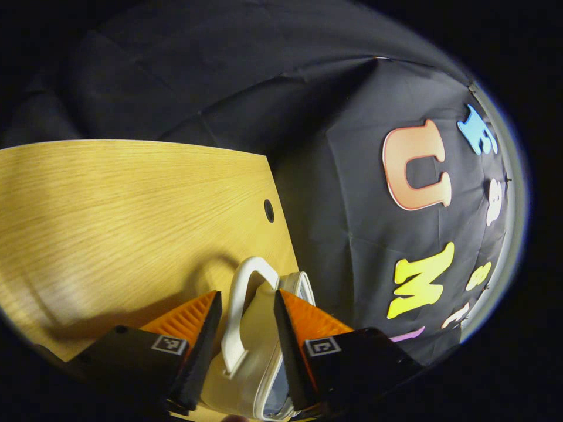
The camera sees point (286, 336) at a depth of 7.6 cm.
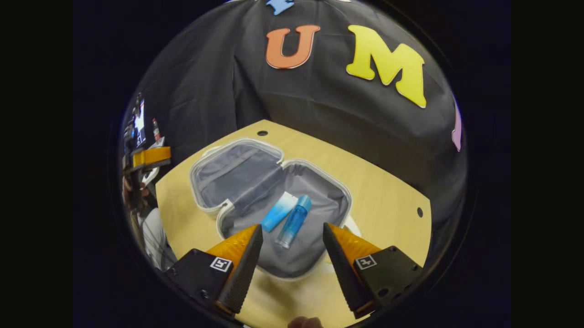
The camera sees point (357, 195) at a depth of 43.8 cm.
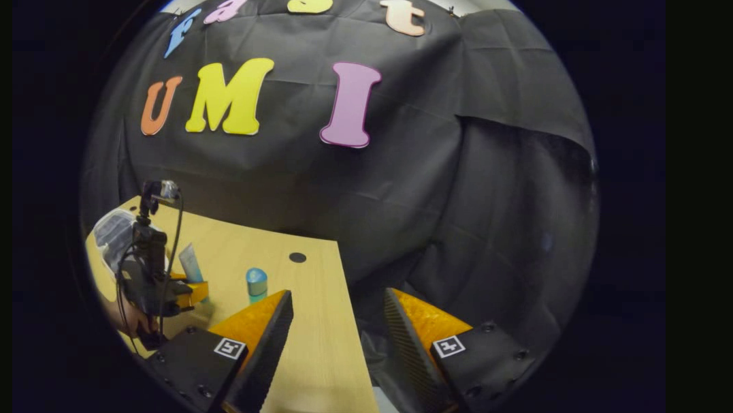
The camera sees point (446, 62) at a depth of 75.0 cm.
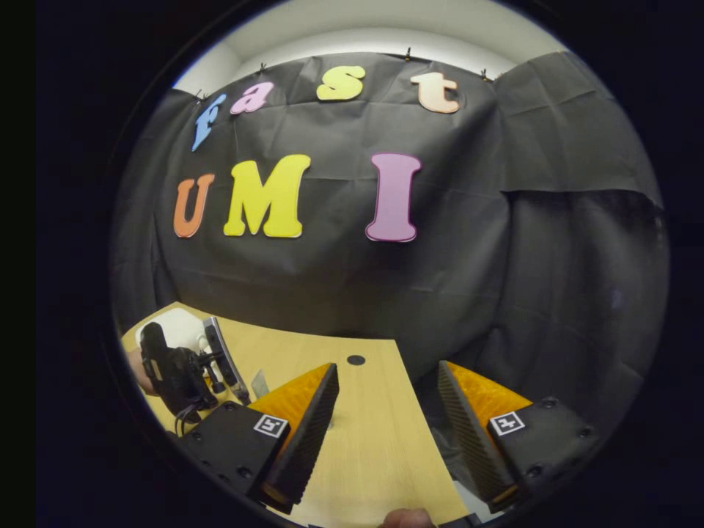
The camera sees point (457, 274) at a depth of 82.0 cm.
